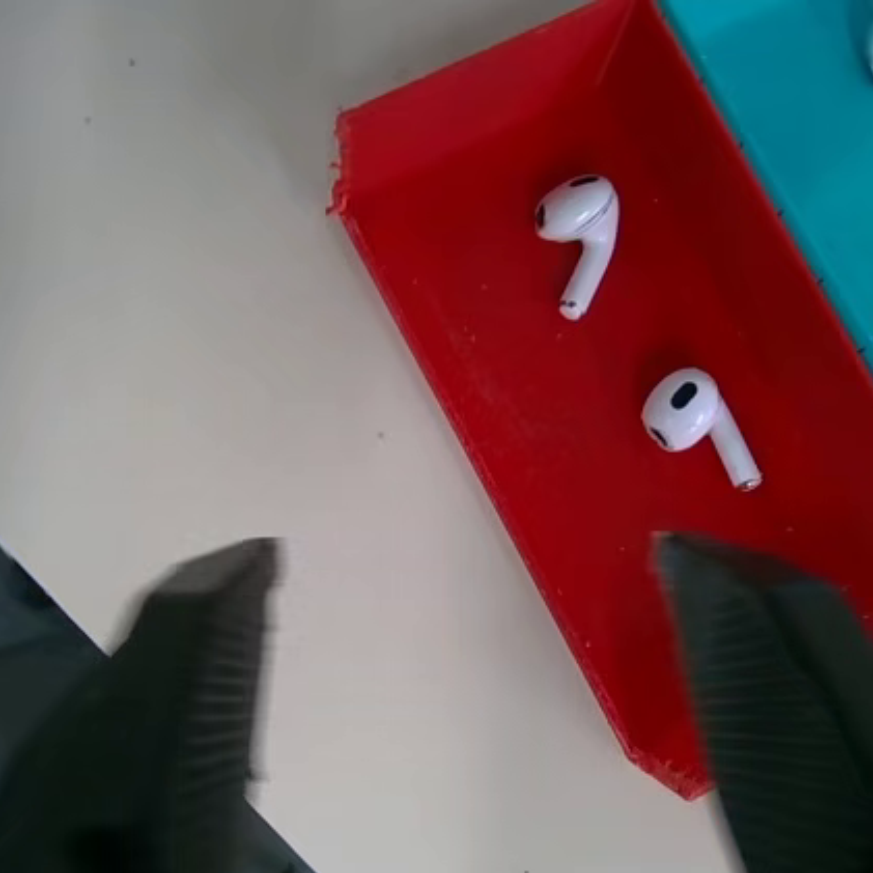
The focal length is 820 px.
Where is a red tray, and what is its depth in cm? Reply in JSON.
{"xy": [475, 270], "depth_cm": 22.7}
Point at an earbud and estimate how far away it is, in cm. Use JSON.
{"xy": [683, 409], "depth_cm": 21.4}
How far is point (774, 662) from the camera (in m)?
0.072
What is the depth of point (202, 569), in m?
0.095
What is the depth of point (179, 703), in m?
0.065
